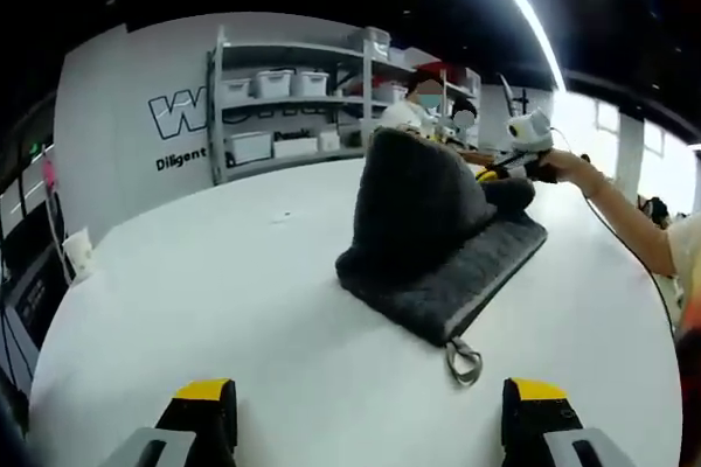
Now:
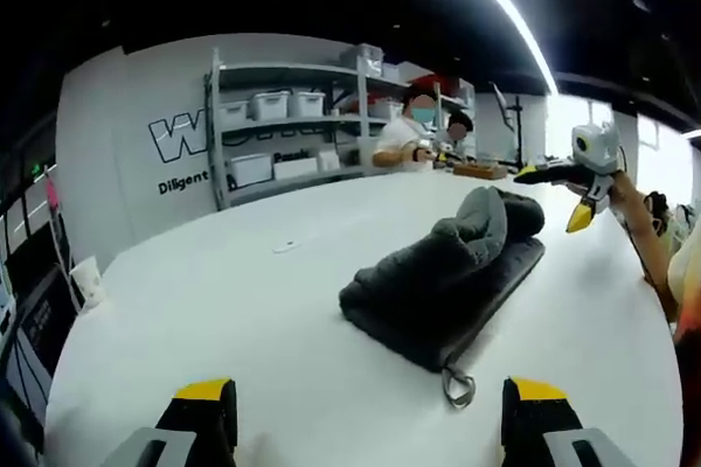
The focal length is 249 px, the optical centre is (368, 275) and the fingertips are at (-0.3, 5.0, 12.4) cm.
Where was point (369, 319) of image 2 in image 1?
[368, 287]
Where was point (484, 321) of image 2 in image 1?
[488, 297]
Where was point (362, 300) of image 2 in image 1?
[360, 266]
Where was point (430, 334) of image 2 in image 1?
[432, 305]
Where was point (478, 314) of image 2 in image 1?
[481, 290]
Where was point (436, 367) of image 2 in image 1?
[441, 341]
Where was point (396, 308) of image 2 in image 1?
[397, 277]
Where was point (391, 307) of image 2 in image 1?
[390, 274]
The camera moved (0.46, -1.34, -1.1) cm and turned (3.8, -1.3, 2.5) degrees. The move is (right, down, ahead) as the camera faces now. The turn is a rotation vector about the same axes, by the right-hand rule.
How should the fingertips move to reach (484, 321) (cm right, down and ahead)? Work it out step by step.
Same point in image 1: (488, 297)
Lens distortion: small
Without the rotation = (488, 297) rotated by (-3.8, 1.3, -2.5) degrees = (497, 309)
Disparity in x = 497 - 484 = 13 px
Pixels from centre = 497 - 368 = 129 px
Depth = (focal length * move right - pixels from centre * move ahead) / disparity = (249 * 0.46 - 129 * (-1.1)) / 13 = (114.54 - (-141.9)) / 13 = 256.44 / 13 = 19.7 cm
Right of the camera ~ 10.0 cm
Down from the camera ~ 4.1 cm
Offset = (right, down, depth) - fingertips = (10.0, 4.1, 19.7) - (-0.3, 5.0, 12.4) = (10.3, -0.9, 7.3) cm
Between the fingers? no
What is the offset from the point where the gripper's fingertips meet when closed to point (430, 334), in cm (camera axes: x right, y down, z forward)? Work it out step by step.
Same point in image 1: (432, 305)
Lens distortion: too large to triangulate
Depth ~ 18.0 cm
Right of the camera ~ 4.7 cm
Down from the camera ~ 4.5 cm
Offset = (right, down, depth) - fingertips = (4.7, 4.5, 18.0) - (-0.3, 5.0, 12.4) = (5.0, -0.5, 5.6) cm
Between the fingers? no
